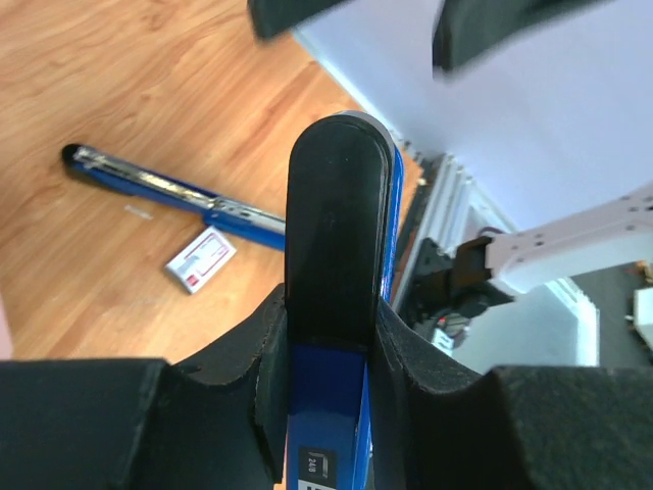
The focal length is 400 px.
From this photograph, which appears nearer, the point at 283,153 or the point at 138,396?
the point at 138,396

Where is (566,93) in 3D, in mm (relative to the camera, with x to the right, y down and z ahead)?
(367, -243, 618)

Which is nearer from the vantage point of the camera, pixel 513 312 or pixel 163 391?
pixel 163 391

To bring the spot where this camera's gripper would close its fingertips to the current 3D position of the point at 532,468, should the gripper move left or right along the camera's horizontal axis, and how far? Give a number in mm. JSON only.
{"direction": "right", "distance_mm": 16}

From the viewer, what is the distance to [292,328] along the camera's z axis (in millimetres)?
115

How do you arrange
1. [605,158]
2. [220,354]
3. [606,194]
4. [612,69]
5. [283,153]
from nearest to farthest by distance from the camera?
[220,354]
[283,153]
[612,69]
[605,158]
[606,194]

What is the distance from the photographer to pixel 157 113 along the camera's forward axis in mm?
438

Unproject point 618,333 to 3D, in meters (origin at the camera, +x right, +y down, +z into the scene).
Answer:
(2.229, 0.660, 3.069)

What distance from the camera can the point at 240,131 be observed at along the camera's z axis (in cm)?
49.7

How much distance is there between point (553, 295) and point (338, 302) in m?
0.906

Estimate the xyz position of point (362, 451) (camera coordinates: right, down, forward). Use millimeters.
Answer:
(9, 62, 121)

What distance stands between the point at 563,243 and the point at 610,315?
3.333 meters

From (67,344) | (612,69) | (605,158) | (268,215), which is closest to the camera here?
(67,344)

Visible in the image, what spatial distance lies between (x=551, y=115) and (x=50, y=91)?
0.693m

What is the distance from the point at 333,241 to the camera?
105 millimetres

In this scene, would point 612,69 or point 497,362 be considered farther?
point 497,362

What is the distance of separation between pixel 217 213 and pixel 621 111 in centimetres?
62.5

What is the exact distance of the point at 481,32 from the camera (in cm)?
8.8

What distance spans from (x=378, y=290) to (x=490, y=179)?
761 millimetres

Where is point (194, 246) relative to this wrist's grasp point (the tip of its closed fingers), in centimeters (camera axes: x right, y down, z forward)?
(-14.1, -2.1, 25.9)

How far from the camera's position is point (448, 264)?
2.161 ft

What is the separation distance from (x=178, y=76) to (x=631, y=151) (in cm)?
70.3

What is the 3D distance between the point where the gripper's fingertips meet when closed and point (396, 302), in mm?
441

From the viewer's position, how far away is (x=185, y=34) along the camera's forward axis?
0.488m

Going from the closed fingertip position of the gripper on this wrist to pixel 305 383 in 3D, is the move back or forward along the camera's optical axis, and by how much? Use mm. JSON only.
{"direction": "back", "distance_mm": 35}

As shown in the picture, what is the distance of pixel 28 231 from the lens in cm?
33.7

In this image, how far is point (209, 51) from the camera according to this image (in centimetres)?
50.3
